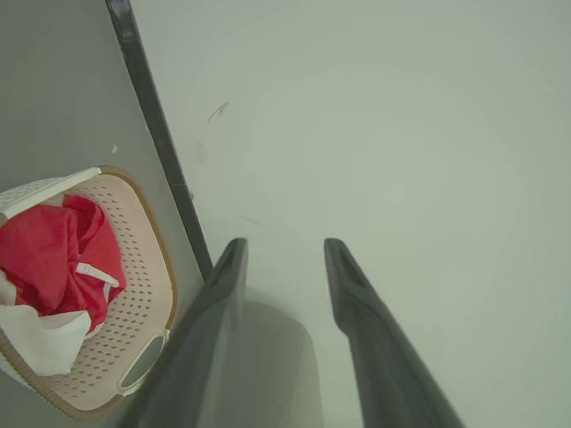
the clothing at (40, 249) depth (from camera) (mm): 335
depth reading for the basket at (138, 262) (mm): 481
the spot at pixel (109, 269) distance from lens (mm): 435
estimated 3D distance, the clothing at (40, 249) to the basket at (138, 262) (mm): 157
